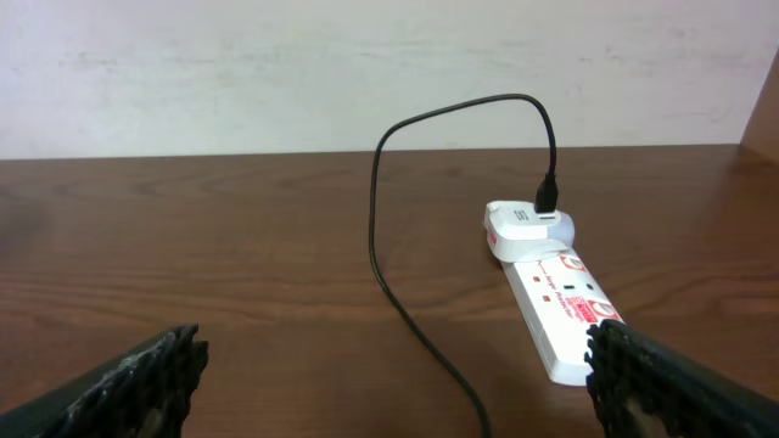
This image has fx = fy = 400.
(1) If objects in the photo were listed from top to bottom, which of the connector or the white plug adapter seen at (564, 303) would come earlier?
Solution: the connector
(2) If the robot turned its wrist camera as little as possible so that the connector ended up dead centre, would it turn left or right?
Solution: right
